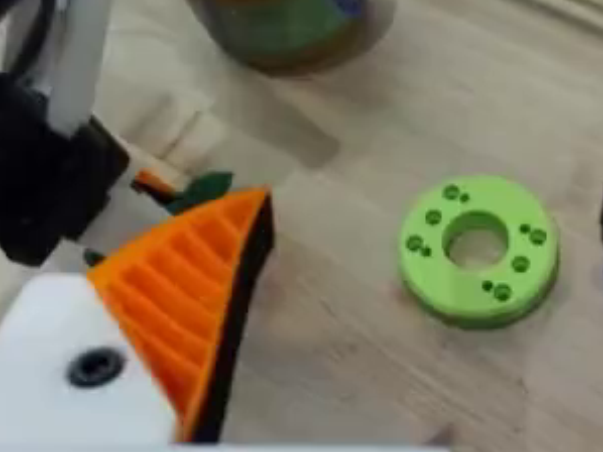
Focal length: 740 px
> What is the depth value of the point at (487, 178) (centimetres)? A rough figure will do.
Roughly 42 centimetres.
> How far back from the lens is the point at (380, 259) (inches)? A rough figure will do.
Roughly 17 inches.
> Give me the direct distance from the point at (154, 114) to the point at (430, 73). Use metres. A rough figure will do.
Roughly 0.20 metres.
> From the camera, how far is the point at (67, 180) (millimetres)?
Roughly 352 millimetres.
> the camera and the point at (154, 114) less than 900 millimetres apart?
Yep.
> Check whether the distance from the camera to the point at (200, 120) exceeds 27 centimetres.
Yep.
